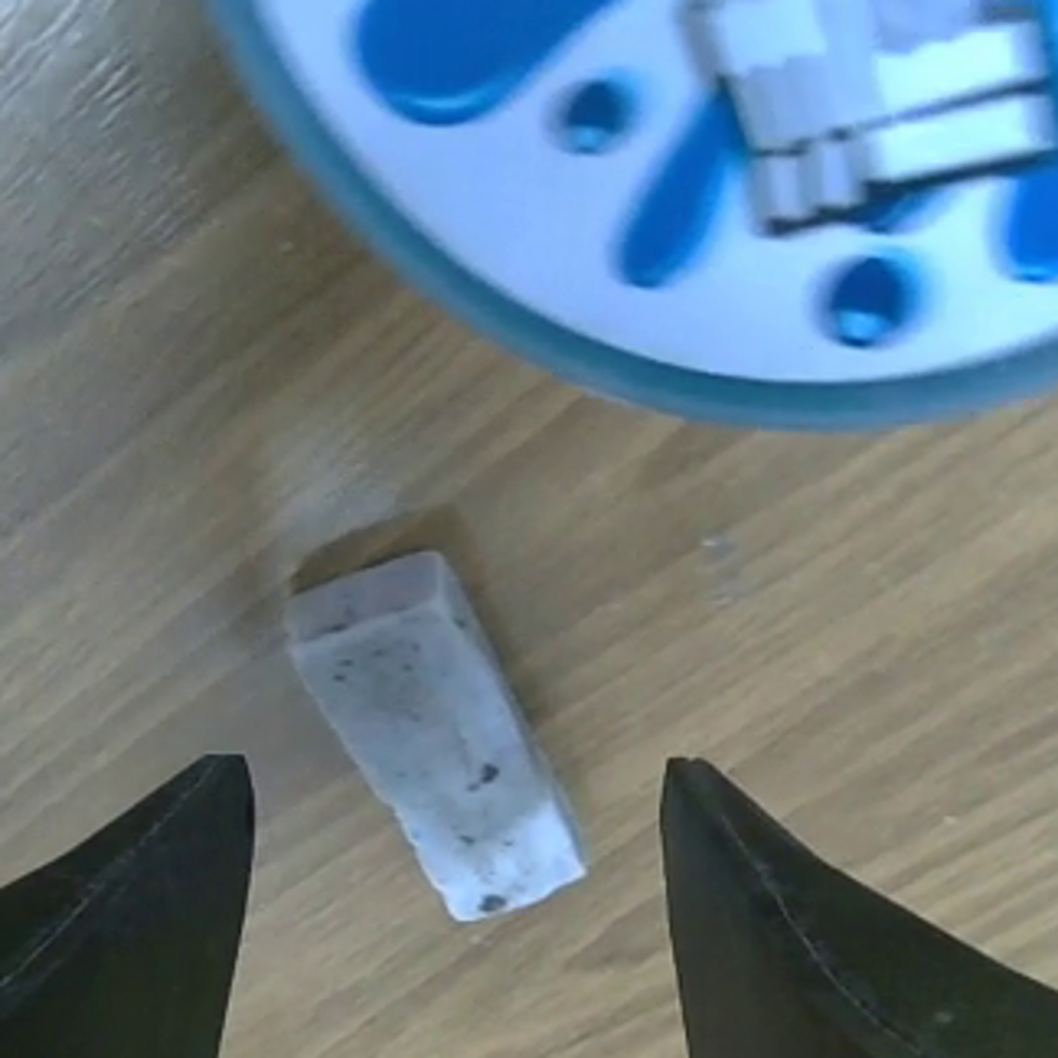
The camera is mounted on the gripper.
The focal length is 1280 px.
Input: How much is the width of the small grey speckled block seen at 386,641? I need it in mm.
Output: 21 millimeters
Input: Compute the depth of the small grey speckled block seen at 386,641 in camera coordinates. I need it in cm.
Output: 15.0 centimeters
